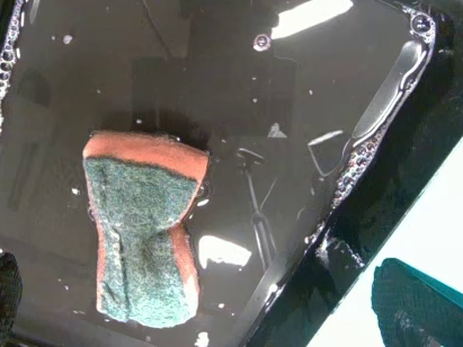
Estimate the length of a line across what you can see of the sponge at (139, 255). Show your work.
Real span ≈ 9.3 cm
Opposite edges: (135, 321), (147, 134)
Span in the image = sqrt((147 - 135)^2 + (321 - 134)^2) = 187 px
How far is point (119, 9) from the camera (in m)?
0.155
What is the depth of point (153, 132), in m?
0.173
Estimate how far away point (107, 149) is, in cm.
15.8
